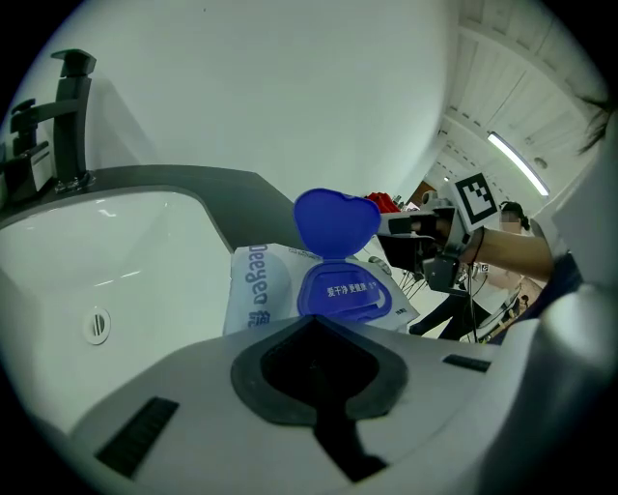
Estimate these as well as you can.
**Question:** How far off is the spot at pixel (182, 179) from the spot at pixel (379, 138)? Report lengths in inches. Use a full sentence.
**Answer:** The 3D distance between the spot at pixel (379, 138) and the spot at pixel (182, 179) comes to 37.2 in.

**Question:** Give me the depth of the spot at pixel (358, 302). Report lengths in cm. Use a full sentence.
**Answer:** In camera coordinates, the spot at pixel (358, 302) has a depth of 13.1 cm.

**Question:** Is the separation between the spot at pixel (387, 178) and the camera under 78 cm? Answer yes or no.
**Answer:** no

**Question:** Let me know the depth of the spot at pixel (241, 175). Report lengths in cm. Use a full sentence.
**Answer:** The depth of the spot at pixel (241, 175) is 31.2 cm.

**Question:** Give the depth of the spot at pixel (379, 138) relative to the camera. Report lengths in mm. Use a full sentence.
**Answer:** Looking through the camera, the spot at pixel (379, 138) is about 689 mm away.

